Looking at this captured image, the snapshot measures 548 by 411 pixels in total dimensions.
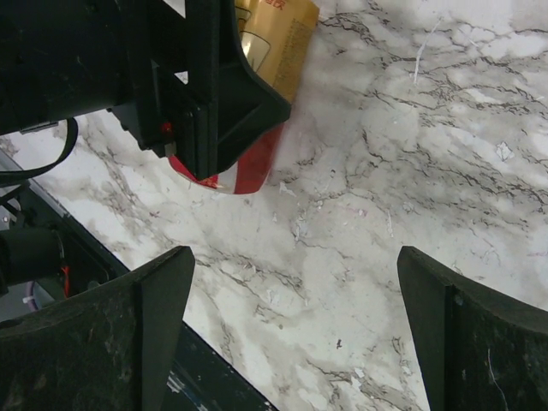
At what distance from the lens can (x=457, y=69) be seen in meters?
0.224

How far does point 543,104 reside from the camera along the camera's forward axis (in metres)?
0.201

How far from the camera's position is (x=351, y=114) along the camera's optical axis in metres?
0.265

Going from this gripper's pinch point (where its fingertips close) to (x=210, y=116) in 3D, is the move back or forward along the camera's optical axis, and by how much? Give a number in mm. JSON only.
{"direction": "forward", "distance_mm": 31}

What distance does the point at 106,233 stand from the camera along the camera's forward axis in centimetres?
43.0

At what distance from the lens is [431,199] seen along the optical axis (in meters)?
0.240

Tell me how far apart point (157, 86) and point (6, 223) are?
474 millimetres

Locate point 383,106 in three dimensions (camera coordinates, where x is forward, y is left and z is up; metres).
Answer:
(0.252, -0.076, 0.069)

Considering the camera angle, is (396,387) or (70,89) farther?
(396,387)

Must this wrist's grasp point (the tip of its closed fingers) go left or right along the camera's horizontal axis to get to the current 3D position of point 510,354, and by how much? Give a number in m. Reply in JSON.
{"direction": "right", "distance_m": 0.036}

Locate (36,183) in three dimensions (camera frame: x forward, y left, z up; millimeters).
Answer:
(496, 298, 28)

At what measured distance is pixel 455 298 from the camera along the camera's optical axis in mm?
89

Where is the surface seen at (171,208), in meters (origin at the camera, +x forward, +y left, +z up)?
(0.372, 0.098, -0.003)

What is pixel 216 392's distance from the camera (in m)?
0.364

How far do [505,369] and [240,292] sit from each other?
0.283 meters

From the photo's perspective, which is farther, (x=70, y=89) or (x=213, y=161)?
(x=213, y=161)

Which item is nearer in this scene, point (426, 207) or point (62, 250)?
point (426, 207)

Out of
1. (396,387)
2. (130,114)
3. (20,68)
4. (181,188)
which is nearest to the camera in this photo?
(20,68)

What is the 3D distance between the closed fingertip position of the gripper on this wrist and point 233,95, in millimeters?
101

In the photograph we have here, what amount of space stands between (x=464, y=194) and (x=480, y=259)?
0.141ft

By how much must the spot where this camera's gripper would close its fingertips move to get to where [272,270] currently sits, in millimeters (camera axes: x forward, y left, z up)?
(166, 8, -35)

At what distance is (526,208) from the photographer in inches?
8.30

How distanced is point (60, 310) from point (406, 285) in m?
0.109

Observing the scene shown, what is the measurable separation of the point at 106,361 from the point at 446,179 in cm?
21.7

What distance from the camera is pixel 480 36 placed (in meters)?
0.216

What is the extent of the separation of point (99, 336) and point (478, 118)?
0.755 feet

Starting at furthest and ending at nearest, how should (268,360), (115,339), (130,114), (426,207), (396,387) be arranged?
(268,360) → (396,387) → (426,207) → (130,114) → (115,339)
